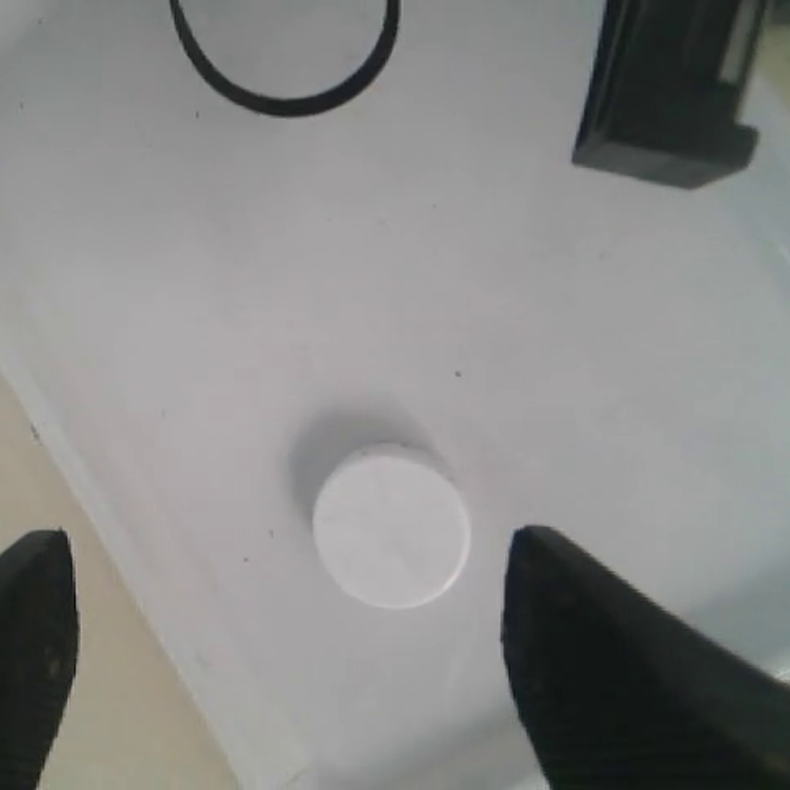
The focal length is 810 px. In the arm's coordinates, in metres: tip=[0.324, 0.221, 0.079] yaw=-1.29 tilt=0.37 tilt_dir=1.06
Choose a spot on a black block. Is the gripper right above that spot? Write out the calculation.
Black block: pixel (665, 99)
Spot straight below the gripper: (382, 456)
Offset right in the image: about 0.046 m
Offset up in the image: about 0.071 m
Image right, in the arm's axes = (cos(yaw), sin(yaw)) = (cos(-1.29), sin(-1.29)) = (0.277, -0.961)
Image up, in the arm's axes = (-sin(yaw), cos(yaw)) = (0.961, 0.277)
Move = offset right * image right + offset up * image up = 0.046 * (0.277, -0.961) + 0.071 * (0.961, 0.277) = (0.081, -0.025) m
New position = tip + move = (0.324, 0.221) + (0.081, -0.025) = (0.405, 0.196) m
Distance to move = sqrt(0.081^2 + (-0.025)^2) = 0.085 m
Lined up (within 0.02 m)? 0.085 >= 0.02, so no
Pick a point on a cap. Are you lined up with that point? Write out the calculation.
Cap: pixel (394, 525)
Spot straight below the gripper: (382, 456)
Offset right in the image: about 0.004 m
Offset up in the image: about -0.018 m
Image right, in the arm's axes = (cos(yaw), sin(yaw)) = (cos(-1.29), sin(-1.29)) = (0.277, -0.961)
Image up, in the arm's axes = (-sin(yaw), cos(yaw)) = (0.961, 0.277)
Move = offset right * image right + offset up * image up = 0.004 * (0.277, -0.961) + (-0.018) * (0.961, 0.277) = (-0.016, -0.009) m
New position = tip + move = (0.324, 0.221) + (-0.016, -0.009) = (0.308, 0.212) m
Distance to move = sqrt((-0.016)^2 + (-0.009)^2) = 0.018 m
Lined up (within 0.02 m)? 0.018 < 0.02, so yes
